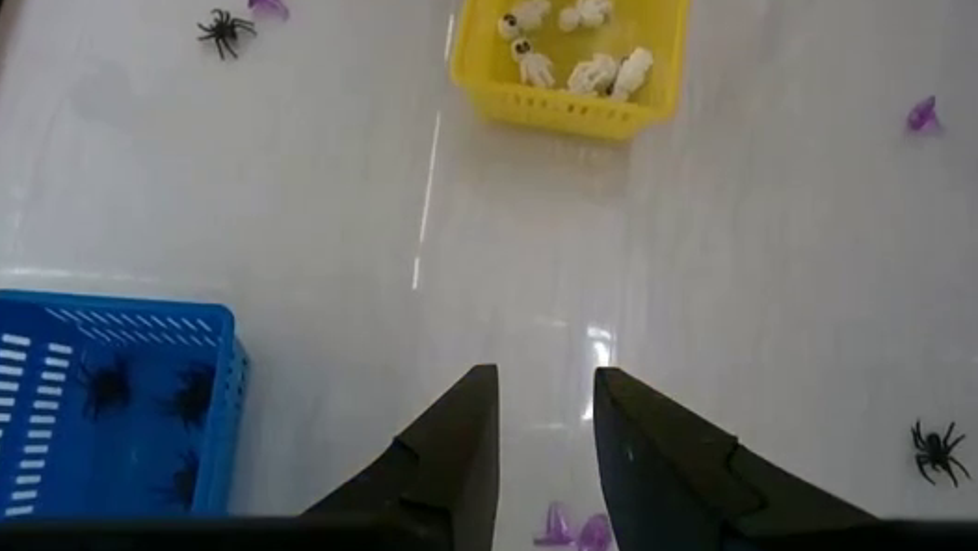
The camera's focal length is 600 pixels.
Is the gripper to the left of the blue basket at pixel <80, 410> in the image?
No
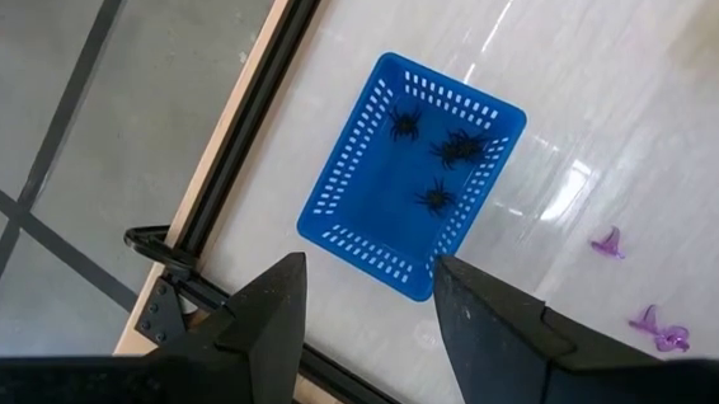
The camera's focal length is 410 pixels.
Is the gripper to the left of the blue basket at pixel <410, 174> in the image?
Yes
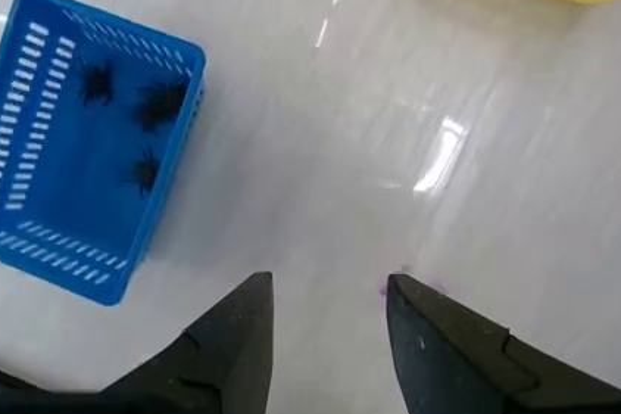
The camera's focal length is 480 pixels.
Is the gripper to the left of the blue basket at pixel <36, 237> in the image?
No
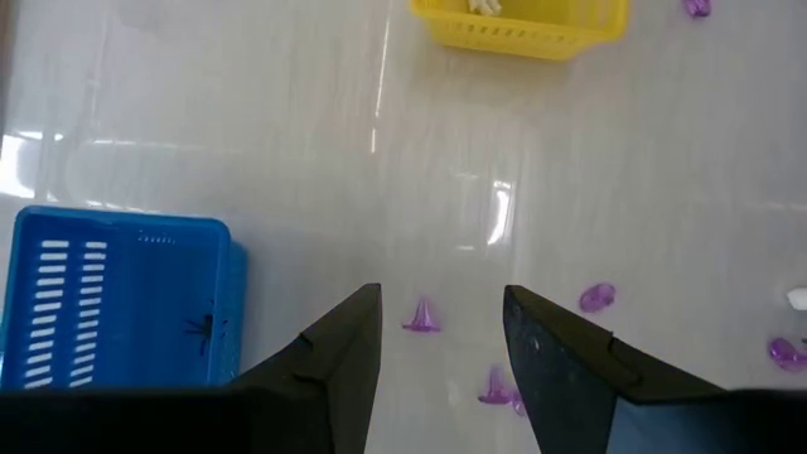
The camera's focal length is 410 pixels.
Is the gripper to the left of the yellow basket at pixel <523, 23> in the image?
Yes
